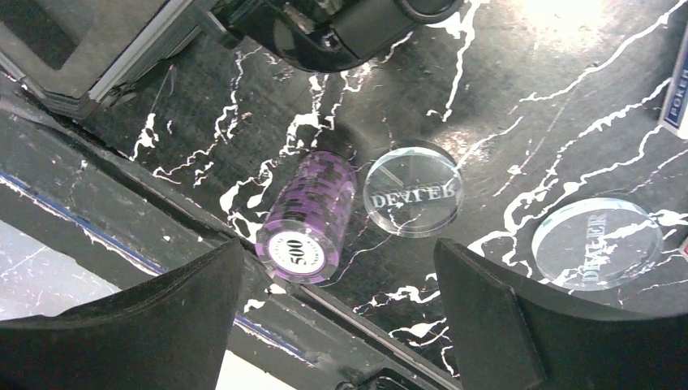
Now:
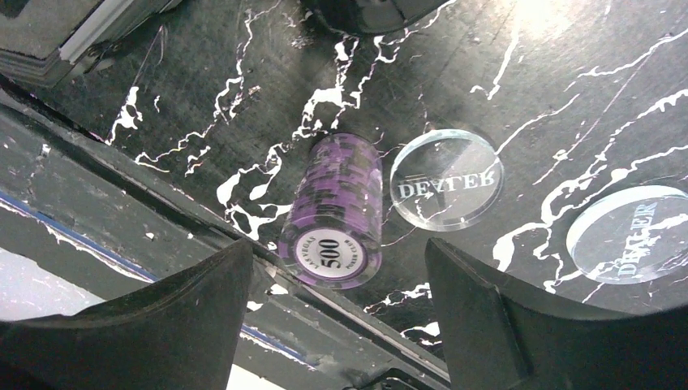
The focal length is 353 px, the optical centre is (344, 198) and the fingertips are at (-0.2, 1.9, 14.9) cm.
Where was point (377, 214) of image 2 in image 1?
[339, 221]
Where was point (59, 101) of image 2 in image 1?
[94, 126]
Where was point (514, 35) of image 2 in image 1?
[459, 67]
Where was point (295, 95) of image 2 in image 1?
[280, 119]
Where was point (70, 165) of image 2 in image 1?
[102, 177]
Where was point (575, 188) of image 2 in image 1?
[532, 200]
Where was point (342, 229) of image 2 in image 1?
[303, 232]
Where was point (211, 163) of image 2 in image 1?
[214, 176]
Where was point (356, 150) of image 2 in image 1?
[329, 166]
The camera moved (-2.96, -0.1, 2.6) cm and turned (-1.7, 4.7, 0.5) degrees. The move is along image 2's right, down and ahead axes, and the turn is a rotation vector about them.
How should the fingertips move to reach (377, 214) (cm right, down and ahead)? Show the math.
In image 1: (339, 221)
Lens distortion: small
With the camera's turn undone = (339, 221) rotated by (1.7, -4.7, -0.5) degrees = (310, 211)
Shift in x = 310 - 377 = -67 px
Pixels from centre = 310 - 344 = -34 px
Depth = (focal length · move right - pixels from centre · move ahead) / shift = (353 · (-2.96) - (-34) · 2.6) / (-67) = (-1044.88 - (-88.4)) / (-67) = -956.48 / (-67) = 14.3 cm
Right of the camera = (x - centre x) · depth / focal length = (377 - 344) · 14.3 / 353 = 1.3 cm
Down from the camera = (y - centre y) · depth / focal length = (214 - 198) · 14.3 / 353 = 0.6 cm
Offset = (right, down, depth) - fingertips = (1.3, 0.6, 14.3) - (-0.2, 1.9, 14.9) = (1.5, -1.3, -0.6) cm
Would closing now pinch that exact spot? maybe
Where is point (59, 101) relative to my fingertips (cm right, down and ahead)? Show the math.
In image 1: (94, 126)
Lens distortion: small
With the camera's turn undone = (94, 126) rotated by (1.7, -4.7, -0.5) degrees = (45, 112)
Shift in x = 45 - 59 = -14 px
Pixels from centre = 45 - 344 = -299 px
Depth = (focal length · move right - pixels from centre · move ahead) / shift = (353 · (-2.96) - (-299) · 2.6) / (-14) = (-1044.88 - (-777.4)) / (-14) = -267.48 / (-14) = 19.1 cm
Right of the camera ≈ -15.6 cm
Down from the camera ≈ -5.3 cm
Offset = (right, down, depth) - fingertips = (-15.6, -5.3, 19.1) - (-0.2, 1.9, 14.9) = (-15.4, -7.2, 4.2) cm
Would closing now pinch that exact spot? no
